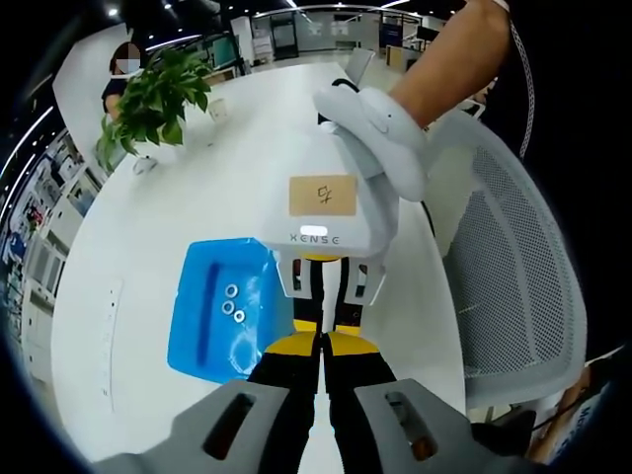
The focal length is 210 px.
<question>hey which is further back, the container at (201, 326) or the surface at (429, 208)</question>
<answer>The surface at (429, 208).</answer>
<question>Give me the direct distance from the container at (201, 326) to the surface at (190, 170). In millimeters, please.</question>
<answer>403 millimeters.</answer>
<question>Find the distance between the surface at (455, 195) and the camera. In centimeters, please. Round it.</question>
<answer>30 centimeters.</answer>
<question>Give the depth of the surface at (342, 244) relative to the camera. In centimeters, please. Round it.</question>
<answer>8 centimeters.</answer>
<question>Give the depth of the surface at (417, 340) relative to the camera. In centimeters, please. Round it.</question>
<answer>21 centimeters.</answer>
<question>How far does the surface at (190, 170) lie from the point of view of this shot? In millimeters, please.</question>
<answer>440 millimeters.</answer>
